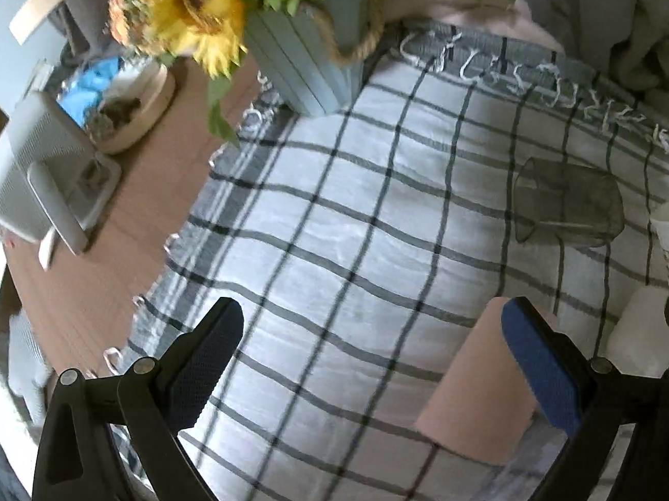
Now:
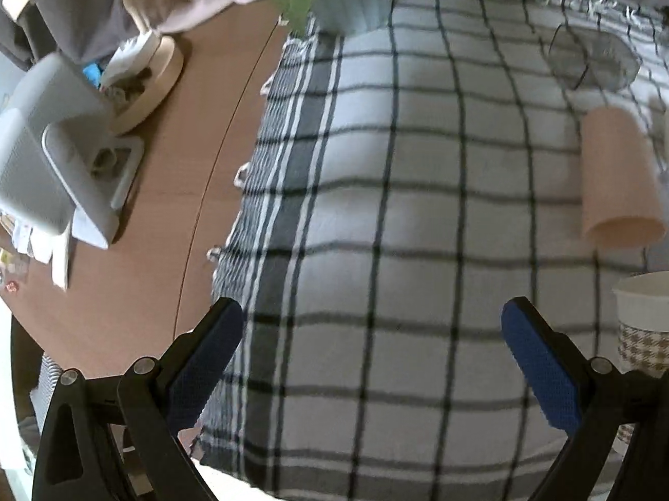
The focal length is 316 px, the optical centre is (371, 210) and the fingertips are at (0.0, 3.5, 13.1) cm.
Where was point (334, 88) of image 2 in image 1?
[262, 181]
